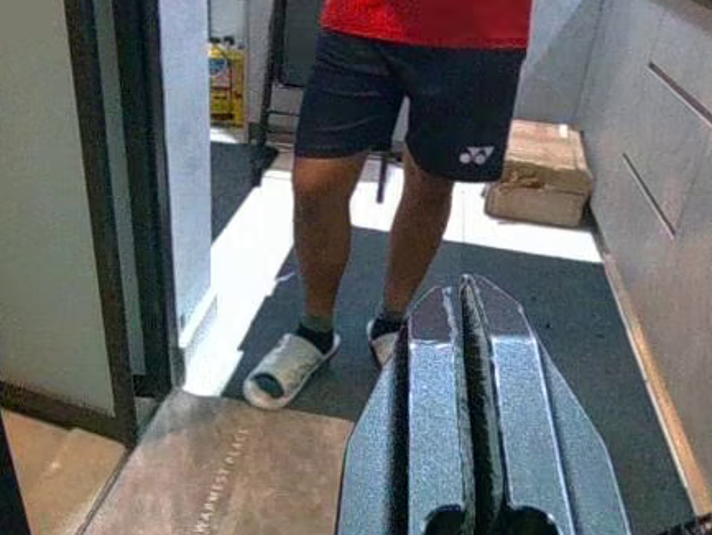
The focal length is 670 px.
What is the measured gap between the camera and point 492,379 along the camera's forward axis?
0.083 metres

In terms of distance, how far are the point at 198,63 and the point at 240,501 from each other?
77.5 centimetres

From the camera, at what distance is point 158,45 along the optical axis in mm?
1041

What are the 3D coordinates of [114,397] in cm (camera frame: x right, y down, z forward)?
(-42.3, 22.6, 121.2)

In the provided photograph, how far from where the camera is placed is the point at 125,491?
117.2 centimetres

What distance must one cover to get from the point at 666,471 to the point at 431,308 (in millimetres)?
1409

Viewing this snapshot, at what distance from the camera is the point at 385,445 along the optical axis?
81 millimetres

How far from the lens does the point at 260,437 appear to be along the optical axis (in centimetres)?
129.7

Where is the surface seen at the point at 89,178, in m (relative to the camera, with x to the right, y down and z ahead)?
(-0.390, -0.131, 0.991)

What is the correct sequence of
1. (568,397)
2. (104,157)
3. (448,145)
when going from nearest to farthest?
(568,397), (104,157), (448,145)

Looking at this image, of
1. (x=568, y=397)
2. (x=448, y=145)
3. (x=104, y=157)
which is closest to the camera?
(x=568, y=397)

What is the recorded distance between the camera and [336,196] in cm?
119.0

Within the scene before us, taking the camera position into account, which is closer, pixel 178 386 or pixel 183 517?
pixel 183 517

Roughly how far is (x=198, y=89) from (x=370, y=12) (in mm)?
374

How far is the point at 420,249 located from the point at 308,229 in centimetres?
26.0

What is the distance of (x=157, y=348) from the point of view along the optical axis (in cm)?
130.0

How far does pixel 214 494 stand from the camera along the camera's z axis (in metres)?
1.183

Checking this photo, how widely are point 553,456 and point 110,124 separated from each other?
107.6cm

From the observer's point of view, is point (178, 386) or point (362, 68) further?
point (178, 386)

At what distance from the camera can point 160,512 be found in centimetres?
114.4

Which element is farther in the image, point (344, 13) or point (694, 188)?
point (694, 188)

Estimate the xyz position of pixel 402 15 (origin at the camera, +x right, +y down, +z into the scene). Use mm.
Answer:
(74, -405, 1058)

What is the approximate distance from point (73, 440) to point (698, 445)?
1.142 meters
